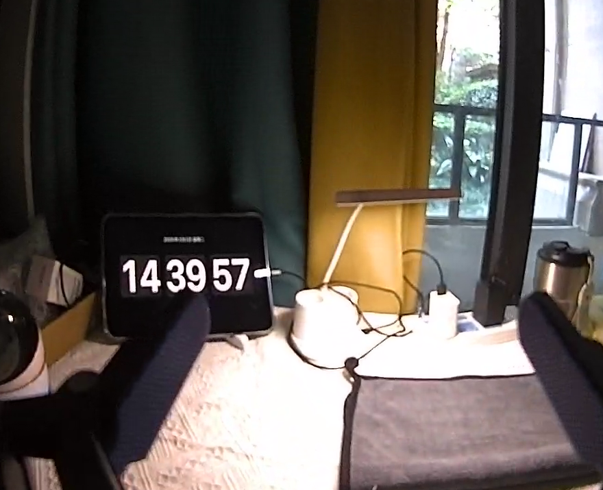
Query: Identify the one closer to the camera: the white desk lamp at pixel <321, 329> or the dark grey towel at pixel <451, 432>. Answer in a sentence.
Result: The nearer one is the dark grey towel.
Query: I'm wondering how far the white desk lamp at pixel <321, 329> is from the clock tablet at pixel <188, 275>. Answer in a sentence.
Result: They're about 8.2 in apart.
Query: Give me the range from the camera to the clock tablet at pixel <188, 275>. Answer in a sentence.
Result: Its depth is about 23.7 in.
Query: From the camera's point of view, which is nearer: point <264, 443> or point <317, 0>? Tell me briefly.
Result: Looks like point <264, 443>.
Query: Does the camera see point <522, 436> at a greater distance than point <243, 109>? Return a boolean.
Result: False
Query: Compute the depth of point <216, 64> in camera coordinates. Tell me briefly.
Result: Roughly 22.5 in.
